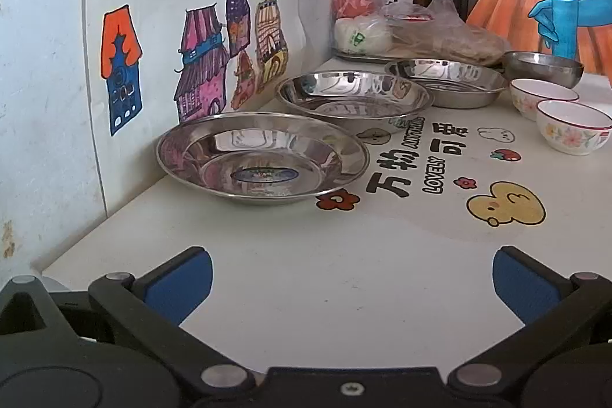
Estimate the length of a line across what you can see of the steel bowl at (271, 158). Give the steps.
Actual span ≈ 15.4 cm
Opposite edges: (157, 157), (368, 157)
Span in pixels = 368 − 157 = 211 px
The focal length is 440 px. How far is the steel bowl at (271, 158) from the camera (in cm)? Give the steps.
Distance = focal length × actual span ÷ span in pixels = 440 × 15.4 ÷ 211 = 32.1 cm
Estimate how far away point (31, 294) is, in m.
0.070
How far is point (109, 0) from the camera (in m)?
0.228
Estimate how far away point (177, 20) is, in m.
0.303
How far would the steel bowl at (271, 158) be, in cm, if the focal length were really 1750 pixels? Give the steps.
Distance = focal length × actual span ÷ span in pixels = 1750 × 15.4 ÷ 211 = 127.7 cm
